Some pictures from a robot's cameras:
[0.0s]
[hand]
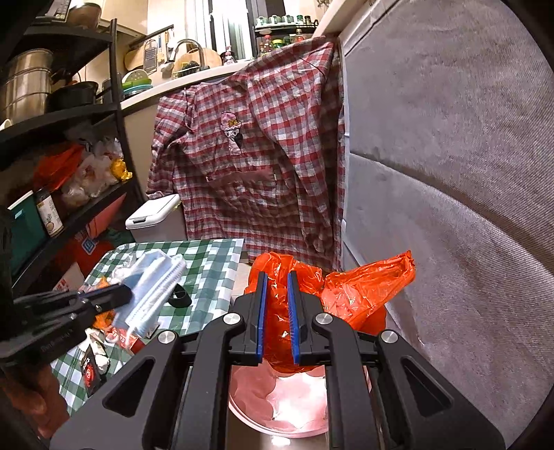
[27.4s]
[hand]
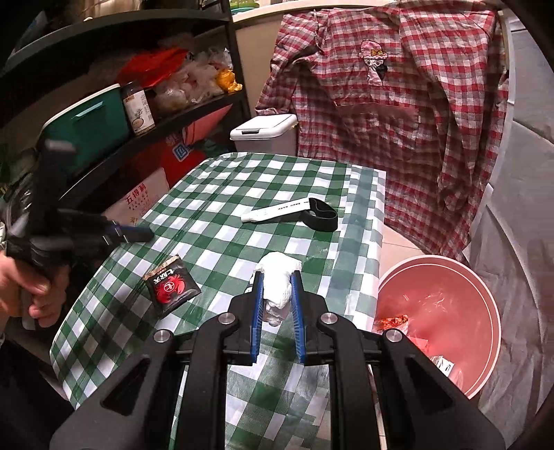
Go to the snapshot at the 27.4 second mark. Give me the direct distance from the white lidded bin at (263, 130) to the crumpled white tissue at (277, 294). approx 63.2cm
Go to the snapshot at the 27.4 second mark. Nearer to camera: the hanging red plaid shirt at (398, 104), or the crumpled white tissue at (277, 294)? That's the crumpled white tissue.
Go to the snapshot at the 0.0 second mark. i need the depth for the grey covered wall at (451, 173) Its depth is about 12.5cm.
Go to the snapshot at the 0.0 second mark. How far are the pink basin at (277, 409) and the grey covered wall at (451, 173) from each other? That's roughly 53.6cm.
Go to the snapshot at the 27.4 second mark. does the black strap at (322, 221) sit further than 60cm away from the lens no
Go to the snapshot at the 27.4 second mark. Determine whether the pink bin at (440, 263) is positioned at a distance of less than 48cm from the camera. yes
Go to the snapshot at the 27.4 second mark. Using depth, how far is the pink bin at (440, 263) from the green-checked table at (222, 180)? Straight line: 48.2cm.
